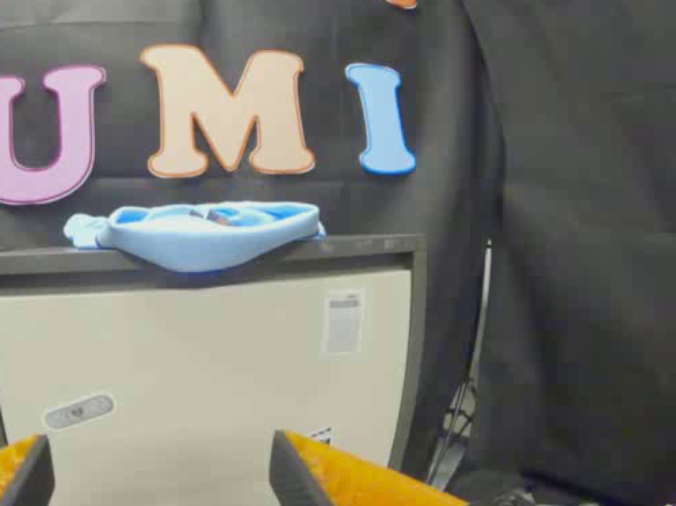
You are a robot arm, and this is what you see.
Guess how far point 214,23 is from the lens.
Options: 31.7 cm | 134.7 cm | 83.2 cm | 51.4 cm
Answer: 83.2 cm
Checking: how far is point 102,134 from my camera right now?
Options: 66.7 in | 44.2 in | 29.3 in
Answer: 29.3 in
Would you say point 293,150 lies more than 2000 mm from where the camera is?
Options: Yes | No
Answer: No
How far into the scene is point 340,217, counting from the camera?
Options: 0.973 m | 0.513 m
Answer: 0.973 m
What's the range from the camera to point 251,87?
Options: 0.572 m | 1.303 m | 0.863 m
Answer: 0.863 m
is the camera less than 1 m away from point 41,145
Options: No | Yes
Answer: Yes
